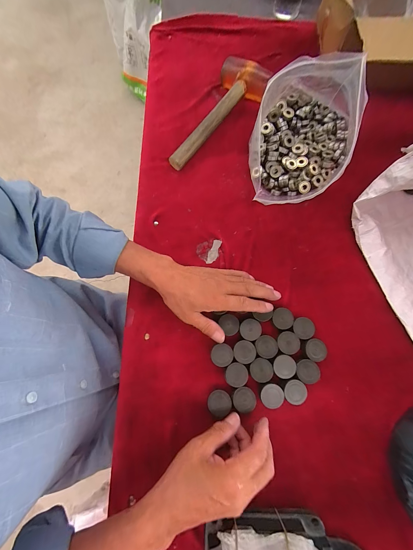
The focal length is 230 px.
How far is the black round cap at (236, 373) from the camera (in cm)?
32.9
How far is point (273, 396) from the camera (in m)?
0.32
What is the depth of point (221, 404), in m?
0.31
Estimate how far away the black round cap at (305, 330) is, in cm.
35.2
